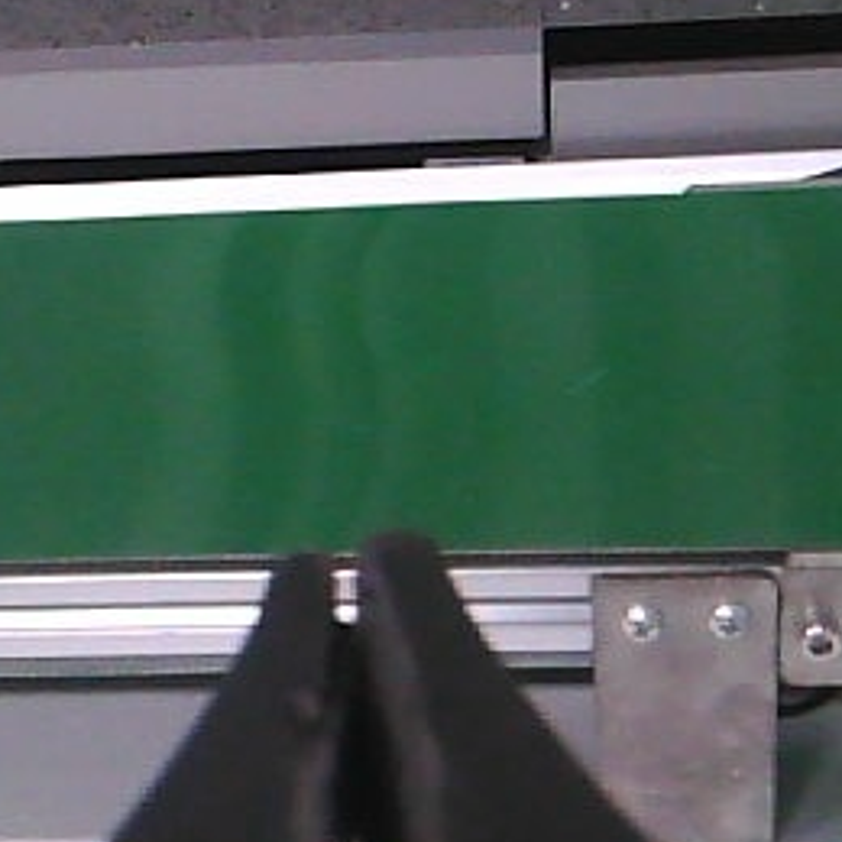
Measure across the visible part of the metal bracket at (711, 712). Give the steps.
Physical size ≈ 3.3 cm
Edge pixels: (597, 712), (775, 712)
Size in pixels = 775 - 597 = 178 px
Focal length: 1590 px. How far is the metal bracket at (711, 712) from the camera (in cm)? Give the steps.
Distance from the camera = focal length * physical size / size in pixels = 1590 * 3.3 / 178 = 29.5 cm
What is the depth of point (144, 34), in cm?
59.5
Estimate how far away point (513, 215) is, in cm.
42.1
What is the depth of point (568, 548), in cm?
29.9
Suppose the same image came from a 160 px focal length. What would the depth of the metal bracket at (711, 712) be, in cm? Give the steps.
Distance from the camera = focal length * physical size / size in pixels = 160 * 3.3 / 178 = 3.0 cm
